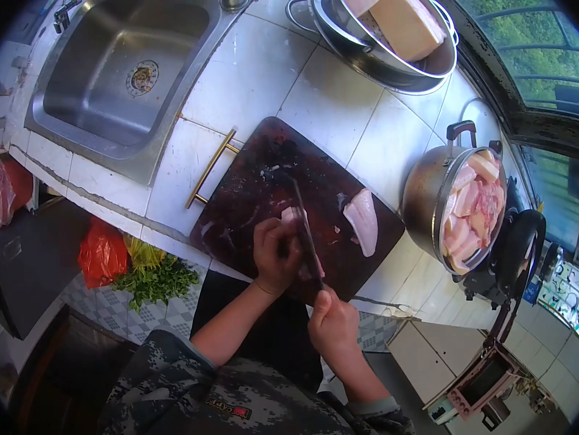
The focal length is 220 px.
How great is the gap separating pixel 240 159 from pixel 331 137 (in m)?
0.16

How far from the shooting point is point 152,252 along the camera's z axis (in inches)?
38.07

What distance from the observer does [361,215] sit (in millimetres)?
371

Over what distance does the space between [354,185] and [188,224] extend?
11.91 inches

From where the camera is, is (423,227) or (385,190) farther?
(385,190)

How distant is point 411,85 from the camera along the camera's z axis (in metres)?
0.31

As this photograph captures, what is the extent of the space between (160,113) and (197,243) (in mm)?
242

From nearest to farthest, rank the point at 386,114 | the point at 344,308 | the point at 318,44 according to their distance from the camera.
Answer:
1. the point at 344,308
2. the point at 318,44
3. the point at 386,114

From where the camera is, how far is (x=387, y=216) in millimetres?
425

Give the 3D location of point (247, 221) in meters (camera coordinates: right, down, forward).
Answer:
(-0.070, 0.007, 0.365)

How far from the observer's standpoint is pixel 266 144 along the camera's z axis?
1.089 feet

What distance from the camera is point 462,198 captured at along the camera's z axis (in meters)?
0.30

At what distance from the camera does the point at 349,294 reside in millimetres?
456

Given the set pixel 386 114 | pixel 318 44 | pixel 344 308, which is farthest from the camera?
pixel 386 114

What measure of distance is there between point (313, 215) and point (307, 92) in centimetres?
21.4

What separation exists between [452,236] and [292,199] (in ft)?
0.95

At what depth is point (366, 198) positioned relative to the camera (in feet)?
1.22

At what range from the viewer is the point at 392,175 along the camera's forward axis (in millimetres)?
408

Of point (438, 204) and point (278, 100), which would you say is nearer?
point (438, 204)

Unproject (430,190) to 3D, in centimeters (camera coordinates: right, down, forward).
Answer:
(23.5, -4.8, 31.9)

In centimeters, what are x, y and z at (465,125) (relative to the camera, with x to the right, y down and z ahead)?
(30.1, -16.2, 27.0)

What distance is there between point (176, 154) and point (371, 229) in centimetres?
36.2

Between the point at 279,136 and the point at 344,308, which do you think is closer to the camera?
the point at 344,308
